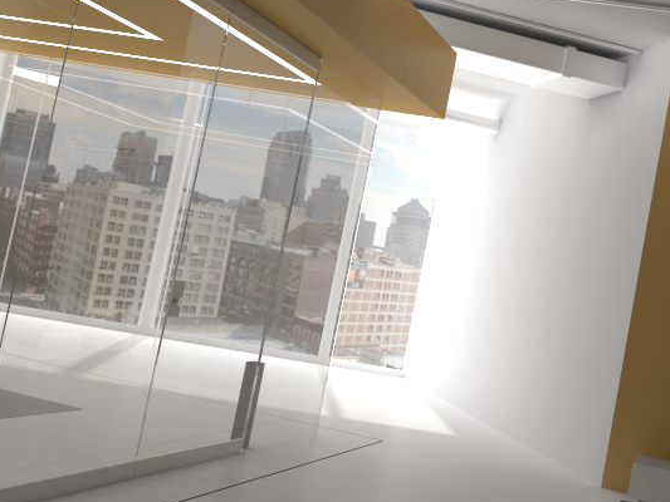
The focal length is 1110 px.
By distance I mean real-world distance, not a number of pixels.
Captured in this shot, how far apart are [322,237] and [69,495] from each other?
3.81m

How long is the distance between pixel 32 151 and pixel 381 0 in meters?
3.84

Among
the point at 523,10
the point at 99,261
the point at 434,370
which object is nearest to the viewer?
the point at 99,261

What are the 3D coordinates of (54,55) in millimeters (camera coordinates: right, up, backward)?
(-1446, 1018, -5913)

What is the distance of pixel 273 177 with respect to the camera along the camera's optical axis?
8804 millimetres

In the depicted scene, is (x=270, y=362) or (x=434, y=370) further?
(x=434, y=370)

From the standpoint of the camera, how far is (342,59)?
9.12 m

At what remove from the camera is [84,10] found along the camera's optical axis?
6093 mm

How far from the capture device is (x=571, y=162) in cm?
1303

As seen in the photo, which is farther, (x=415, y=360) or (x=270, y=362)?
(x=415, y=360)

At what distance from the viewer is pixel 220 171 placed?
7940mm

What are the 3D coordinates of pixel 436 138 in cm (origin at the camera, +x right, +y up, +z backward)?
(171, 190, -1867)

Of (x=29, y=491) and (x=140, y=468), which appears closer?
(x=29, y=491)

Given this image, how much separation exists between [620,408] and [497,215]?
517 cm

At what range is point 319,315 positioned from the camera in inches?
407

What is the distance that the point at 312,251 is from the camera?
985cm

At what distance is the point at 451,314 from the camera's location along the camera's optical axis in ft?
54.7

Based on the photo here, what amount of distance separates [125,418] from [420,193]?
11789 mm

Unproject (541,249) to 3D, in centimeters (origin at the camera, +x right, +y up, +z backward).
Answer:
(252, 2, -1349)

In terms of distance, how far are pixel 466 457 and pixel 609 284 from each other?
90.3 inches

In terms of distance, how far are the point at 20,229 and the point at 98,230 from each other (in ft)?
2.44

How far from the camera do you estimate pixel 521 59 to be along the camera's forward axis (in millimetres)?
11689

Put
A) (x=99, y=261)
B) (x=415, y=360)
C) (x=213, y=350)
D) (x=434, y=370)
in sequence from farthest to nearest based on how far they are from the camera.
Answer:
(x=415, y=360)
(x=434, y=370)
(x=213, y=350)
(x=99, y=261)
